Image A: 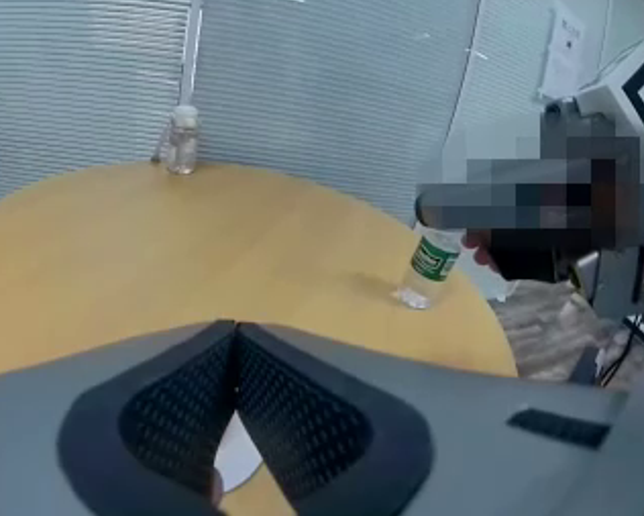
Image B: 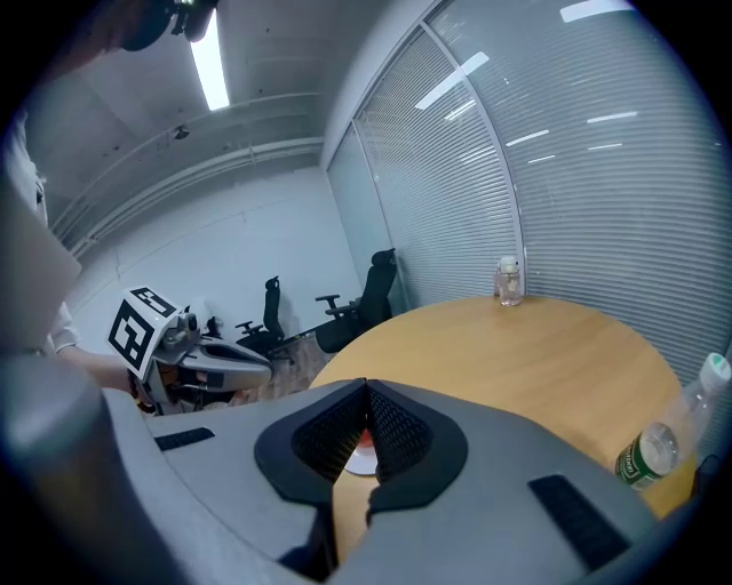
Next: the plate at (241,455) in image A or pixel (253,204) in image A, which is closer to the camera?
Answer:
It looks like the plate at (241,455) in image A is nearer.
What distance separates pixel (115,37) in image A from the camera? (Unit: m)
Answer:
0.624 meters from the camera.
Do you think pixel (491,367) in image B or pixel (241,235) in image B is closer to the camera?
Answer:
Closer: pixel (491,367) in image B
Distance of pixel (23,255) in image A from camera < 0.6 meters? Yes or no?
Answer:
Yes
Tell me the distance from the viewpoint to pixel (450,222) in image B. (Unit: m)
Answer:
Depth: 0.920 meters.
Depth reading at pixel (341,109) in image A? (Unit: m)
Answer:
I'd say 1.008 meters.
